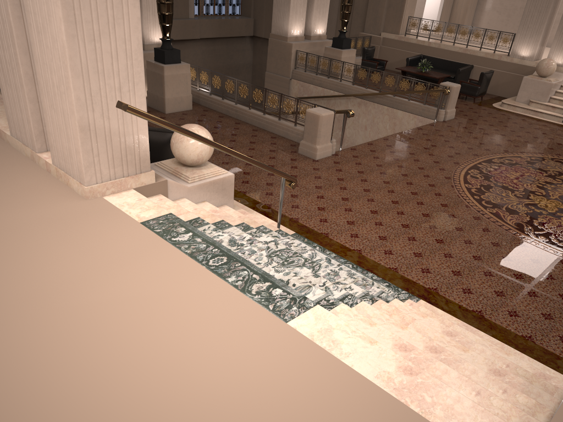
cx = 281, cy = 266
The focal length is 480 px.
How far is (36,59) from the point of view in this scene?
4326 mm

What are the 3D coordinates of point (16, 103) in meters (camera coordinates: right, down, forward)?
(-2.74, -1.69, 5.01)

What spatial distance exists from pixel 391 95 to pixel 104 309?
440 inches

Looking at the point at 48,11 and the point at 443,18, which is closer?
the point at 48,11

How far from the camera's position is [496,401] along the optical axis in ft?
9.89

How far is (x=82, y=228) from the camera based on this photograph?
410 centimetres

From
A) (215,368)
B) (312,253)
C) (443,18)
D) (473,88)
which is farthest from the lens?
(443,18)

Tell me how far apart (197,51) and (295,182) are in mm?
17021

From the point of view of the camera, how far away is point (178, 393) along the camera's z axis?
2.68 m

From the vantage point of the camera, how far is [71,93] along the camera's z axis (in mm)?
4059

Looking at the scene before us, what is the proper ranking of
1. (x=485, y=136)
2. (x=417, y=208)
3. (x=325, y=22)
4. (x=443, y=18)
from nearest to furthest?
1. (x=417, y=208)
2. (x=485, y=136)
3. (x=325, y=22)
4. (x=443, y=18)

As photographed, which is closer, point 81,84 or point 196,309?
point 196,309

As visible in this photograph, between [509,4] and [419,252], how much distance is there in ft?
58.4

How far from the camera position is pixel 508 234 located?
6.88m

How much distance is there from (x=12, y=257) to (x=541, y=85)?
46.0ft

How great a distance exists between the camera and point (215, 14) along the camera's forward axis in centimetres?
2048

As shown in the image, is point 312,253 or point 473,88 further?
point 473,88

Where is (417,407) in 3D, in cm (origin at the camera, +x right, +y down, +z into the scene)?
(77, 80, 274)

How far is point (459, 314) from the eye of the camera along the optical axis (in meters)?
5.17

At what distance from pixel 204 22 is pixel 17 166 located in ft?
54.5

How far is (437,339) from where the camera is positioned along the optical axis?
387cm

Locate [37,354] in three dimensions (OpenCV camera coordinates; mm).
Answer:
(-1432, 514, 2839)

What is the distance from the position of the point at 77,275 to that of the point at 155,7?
9.53 metres
